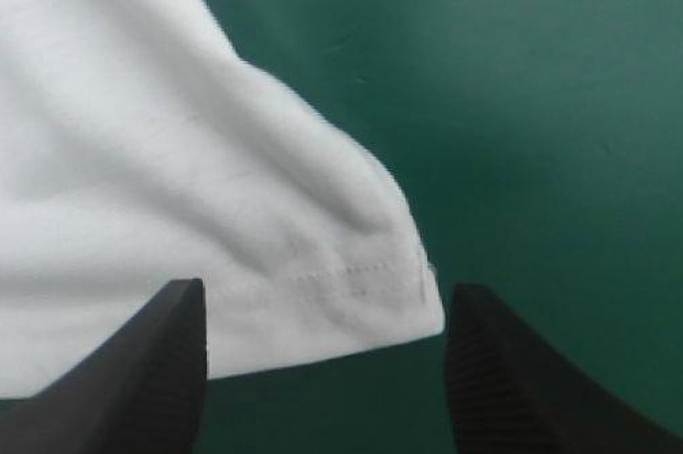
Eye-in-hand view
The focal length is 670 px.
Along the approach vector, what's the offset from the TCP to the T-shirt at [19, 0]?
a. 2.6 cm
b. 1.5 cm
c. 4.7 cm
c
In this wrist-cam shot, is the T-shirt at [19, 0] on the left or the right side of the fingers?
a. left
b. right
a
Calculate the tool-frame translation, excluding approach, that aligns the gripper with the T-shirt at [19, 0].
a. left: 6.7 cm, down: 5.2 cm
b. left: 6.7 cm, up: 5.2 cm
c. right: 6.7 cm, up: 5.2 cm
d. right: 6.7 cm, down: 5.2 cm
b
